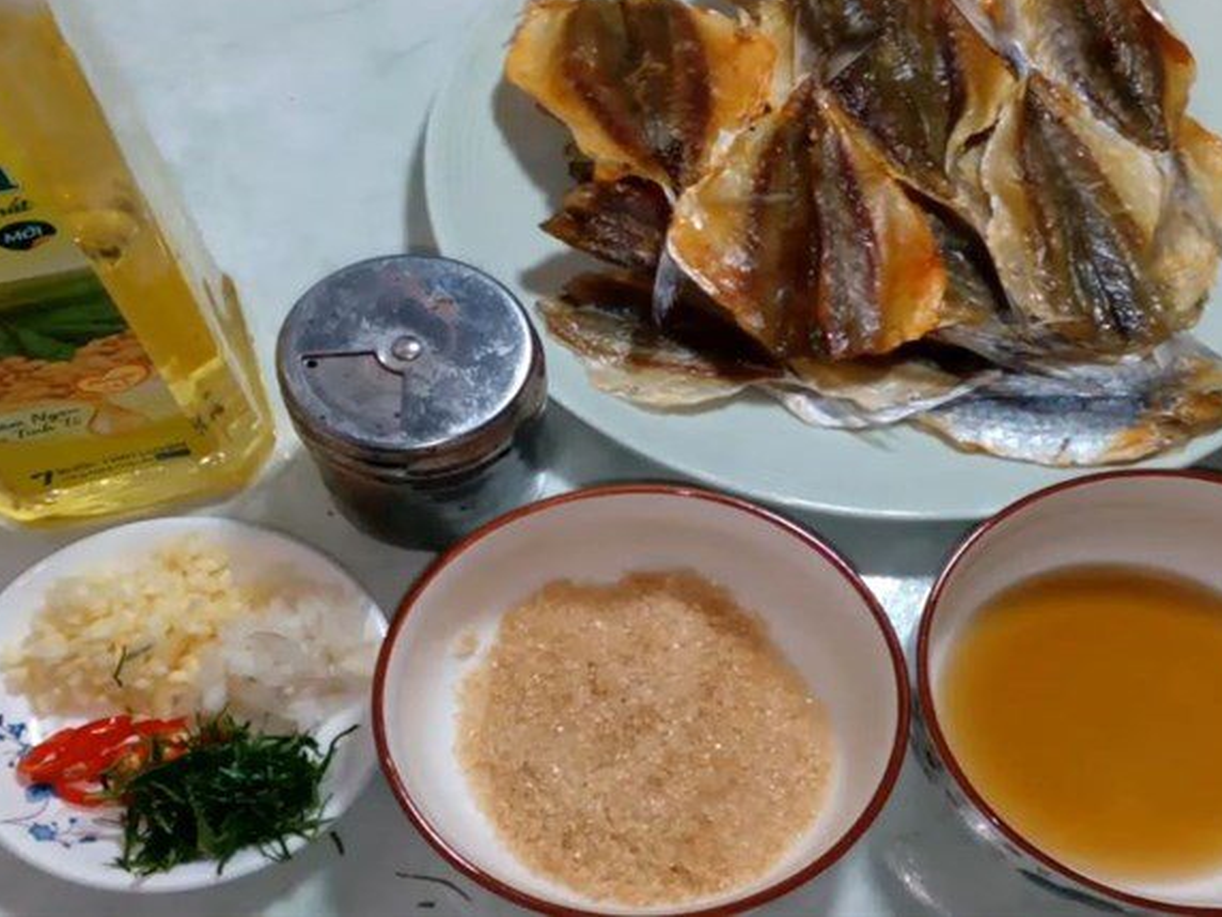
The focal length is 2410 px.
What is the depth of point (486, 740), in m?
0.551
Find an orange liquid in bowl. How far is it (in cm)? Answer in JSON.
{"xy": [1131, 723], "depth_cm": 55.0}
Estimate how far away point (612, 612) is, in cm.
56.3
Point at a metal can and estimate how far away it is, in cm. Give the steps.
Pixel: (415, 396)
Edges: (355, 263), (475, 526)
Size in the image = √((475 - 355)² + (526 - 263)²) = 289 px
Physical size ≈ 6.4 cm
Depth = focal length · physical size / size in the image = 2410 · 6.4 / 289 = 53.4 cm
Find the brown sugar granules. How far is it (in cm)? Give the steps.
Pixel: (641, 738)
Edges: (466, 687), (825, 794)
Size in the image = √((825 - 466)² + (794 - 687)²) = 375 px
Physical size ≈ 8.5 cm
Depth = focal length · physical size / size in the image = 2410 · 8.5 / 375 = 54.6 cm
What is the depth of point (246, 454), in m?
0.599
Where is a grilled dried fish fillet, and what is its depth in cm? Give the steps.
Pixel: (733, 362)
Edges: (541, 315), (964, 392)
Size in the image = √((964 - 541)² + (392 - 315)²) = 430 px
Physical size ≈ 10.4 cm
Depth = focal length · physical size / size in the image = 2410 · 10.4 / 430 = 58.3 cm
